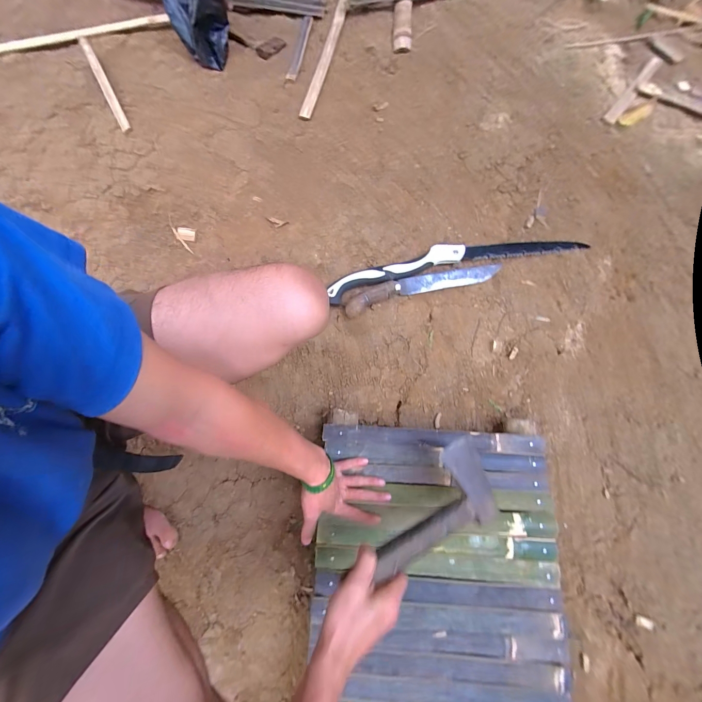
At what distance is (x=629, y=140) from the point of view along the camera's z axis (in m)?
0.76

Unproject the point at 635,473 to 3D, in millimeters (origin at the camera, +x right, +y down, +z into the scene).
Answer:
(570, 245, 608)

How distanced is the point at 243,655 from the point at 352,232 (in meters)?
0.88

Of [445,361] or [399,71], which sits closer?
[445,361]

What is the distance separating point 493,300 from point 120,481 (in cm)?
76.2

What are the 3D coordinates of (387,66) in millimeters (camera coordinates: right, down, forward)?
(100, -784, 839)

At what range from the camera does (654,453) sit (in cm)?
61.5

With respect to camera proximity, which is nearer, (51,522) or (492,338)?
(51,522)

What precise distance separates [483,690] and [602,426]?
509mm

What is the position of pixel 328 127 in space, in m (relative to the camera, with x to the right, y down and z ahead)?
(-0.061, -0.596, 0.809)

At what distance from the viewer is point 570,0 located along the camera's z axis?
0.89 meters

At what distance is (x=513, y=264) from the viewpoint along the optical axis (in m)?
0.69

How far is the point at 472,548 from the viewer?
1.699 feet

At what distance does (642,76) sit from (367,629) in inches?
54.07

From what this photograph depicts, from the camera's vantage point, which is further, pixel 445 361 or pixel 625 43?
pixel 625 43

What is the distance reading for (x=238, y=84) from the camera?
2.762ft

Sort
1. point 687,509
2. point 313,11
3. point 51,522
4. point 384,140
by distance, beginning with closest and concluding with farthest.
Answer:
point 51,522 → point 687,509 → point 384,140 → point 313,11

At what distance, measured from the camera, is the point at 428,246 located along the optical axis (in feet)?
2.31

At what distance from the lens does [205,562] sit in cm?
60.2

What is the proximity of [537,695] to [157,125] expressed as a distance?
144.4 cm

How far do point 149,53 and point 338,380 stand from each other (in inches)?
43.63

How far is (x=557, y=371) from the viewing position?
2.139 ft

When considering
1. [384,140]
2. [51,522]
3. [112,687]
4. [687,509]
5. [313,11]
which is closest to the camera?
[51,522]
